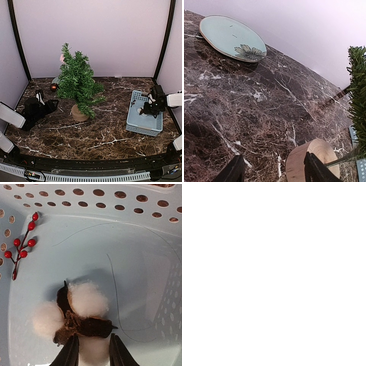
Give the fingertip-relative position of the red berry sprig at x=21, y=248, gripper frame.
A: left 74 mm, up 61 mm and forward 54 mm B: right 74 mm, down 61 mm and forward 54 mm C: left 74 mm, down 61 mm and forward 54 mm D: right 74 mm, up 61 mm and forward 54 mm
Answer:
A
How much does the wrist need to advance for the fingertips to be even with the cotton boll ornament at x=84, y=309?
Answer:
16 mm
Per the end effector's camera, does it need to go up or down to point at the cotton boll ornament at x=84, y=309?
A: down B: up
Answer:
B
